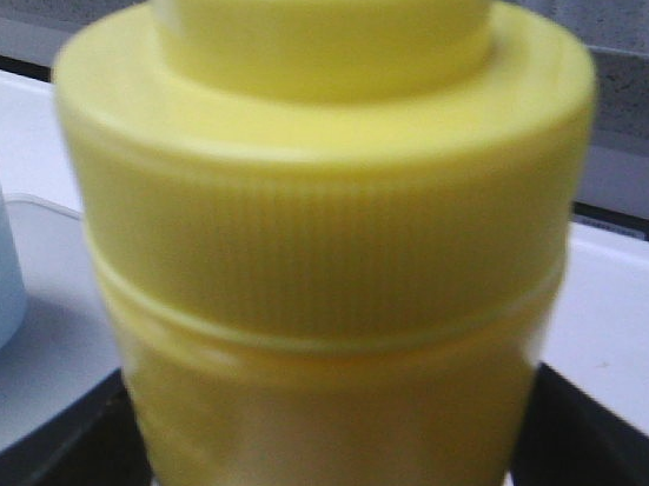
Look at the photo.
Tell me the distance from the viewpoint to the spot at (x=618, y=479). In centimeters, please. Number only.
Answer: 7.2
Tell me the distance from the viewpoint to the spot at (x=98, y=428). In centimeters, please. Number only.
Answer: 8.8
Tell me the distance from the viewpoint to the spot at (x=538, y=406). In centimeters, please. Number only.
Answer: 9.5
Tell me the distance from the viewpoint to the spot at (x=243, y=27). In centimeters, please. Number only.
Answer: 7.3
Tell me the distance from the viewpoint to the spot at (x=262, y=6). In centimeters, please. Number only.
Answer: 7.2
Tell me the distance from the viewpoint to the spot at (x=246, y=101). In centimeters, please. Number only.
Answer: 7.4
